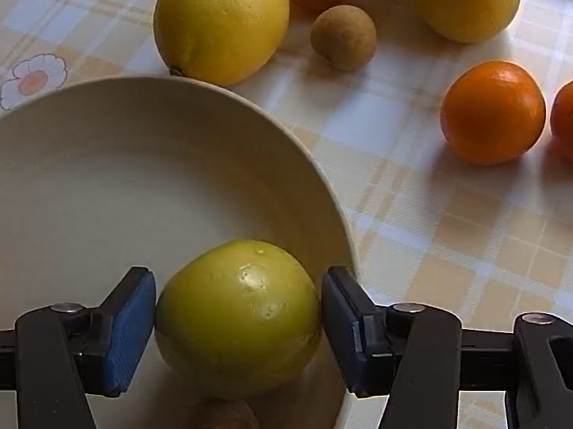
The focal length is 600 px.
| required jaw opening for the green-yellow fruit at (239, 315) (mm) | 39 |
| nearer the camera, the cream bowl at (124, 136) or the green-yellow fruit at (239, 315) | green-yellow fruit |
